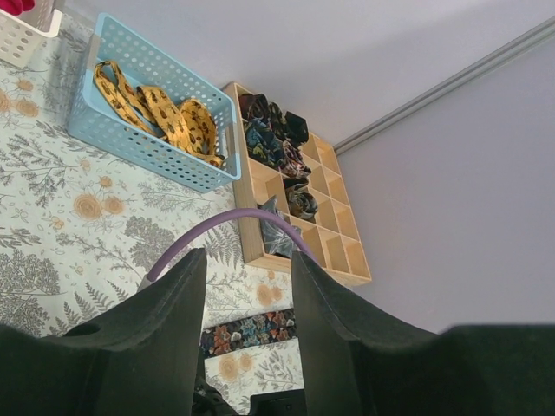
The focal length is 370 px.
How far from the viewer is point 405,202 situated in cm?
105.8

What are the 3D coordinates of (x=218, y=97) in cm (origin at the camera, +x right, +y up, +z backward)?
(-12.2, 22.5, -75.6)

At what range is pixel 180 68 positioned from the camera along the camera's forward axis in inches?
27.00

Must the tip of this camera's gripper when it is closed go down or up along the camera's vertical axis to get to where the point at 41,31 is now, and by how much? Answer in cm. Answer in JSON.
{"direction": "up", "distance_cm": 25.1}

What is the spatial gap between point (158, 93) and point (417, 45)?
2.037ft

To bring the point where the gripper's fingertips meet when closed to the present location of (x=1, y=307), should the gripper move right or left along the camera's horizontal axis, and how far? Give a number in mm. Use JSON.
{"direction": "left", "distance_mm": 286}

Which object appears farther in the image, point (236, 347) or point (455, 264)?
point (455, 264)

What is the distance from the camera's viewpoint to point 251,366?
624 millimetres

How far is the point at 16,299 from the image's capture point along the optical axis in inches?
15.47

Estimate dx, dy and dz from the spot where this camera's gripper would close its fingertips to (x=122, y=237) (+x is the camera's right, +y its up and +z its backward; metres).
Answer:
(-0.216, -0.022, -0.383)

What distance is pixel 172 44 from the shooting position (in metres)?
0.766

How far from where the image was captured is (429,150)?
1.049m

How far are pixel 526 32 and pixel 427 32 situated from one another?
0.270 meters

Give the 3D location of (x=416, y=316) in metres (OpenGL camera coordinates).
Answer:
(0.345, -0.272, -0.944)

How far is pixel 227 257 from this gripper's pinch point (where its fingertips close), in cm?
55.0

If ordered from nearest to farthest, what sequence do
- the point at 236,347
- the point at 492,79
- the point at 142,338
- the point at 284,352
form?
1. the point at 142,338
2. the point at 236,347
3. the point at 284,352
4. the point at 492,79

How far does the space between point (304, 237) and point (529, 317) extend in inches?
20.14

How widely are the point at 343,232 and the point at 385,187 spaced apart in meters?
0.189

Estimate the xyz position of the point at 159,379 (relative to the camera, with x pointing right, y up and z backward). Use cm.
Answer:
(-2.4, -3.4, -7.3)

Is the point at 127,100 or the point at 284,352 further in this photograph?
the point at 284,352

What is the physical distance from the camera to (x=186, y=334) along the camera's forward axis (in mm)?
100

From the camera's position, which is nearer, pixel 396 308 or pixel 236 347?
pixel 236 347

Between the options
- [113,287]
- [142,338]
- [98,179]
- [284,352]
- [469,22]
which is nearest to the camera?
[142,338]

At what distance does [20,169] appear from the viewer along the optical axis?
45.4cm

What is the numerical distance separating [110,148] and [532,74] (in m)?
0.982

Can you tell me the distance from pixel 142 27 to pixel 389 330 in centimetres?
80.1

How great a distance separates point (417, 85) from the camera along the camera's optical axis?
3.403 feet
